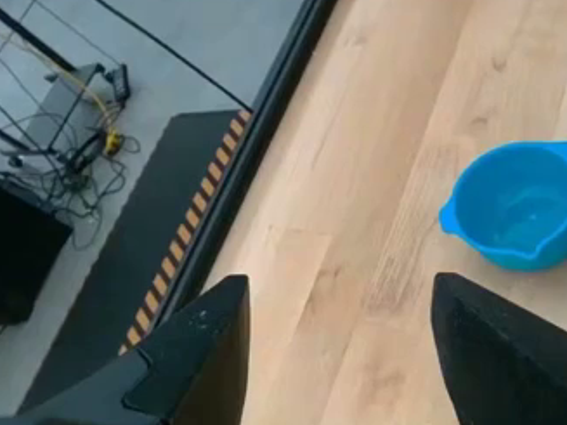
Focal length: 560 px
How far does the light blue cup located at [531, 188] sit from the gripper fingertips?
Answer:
It measures 26.9 centimeters.
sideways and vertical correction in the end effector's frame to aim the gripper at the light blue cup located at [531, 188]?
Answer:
Move 13.5 centimeters to the right and 4.9 centimeters down.
